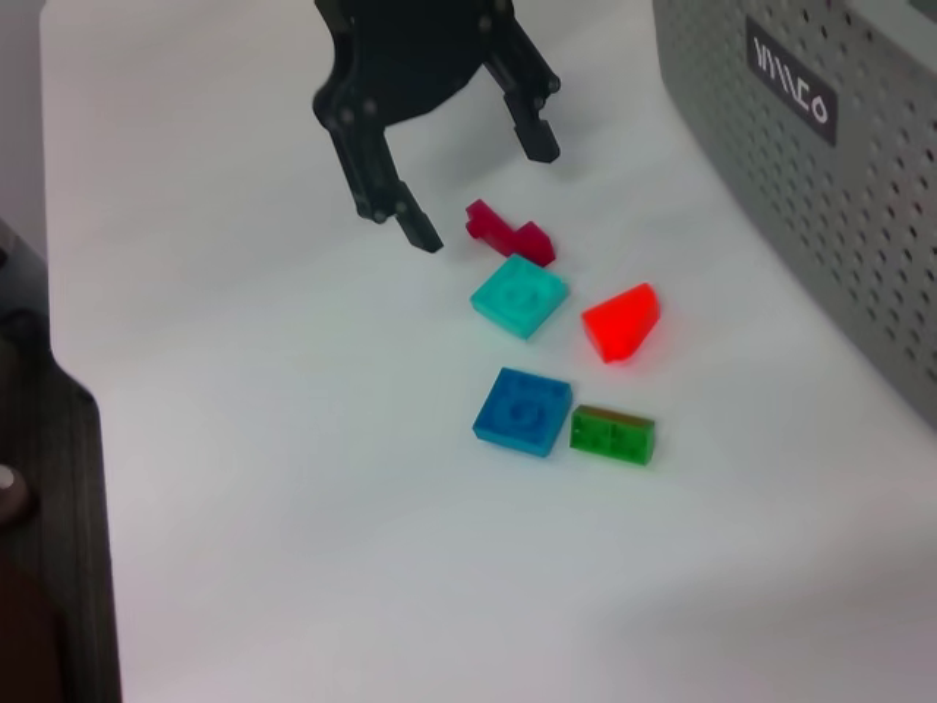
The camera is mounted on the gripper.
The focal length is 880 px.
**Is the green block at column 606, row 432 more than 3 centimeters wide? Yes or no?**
No.

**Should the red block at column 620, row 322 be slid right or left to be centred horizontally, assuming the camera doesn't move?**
Left.

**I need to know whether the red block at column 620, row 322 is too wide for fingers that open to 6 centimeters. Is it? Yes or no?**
No.

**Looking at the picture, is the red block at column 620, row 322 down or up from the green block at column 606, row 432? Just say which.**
Up.

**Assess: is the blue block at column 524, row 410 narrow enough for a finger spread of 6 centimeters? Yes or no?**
Yes.

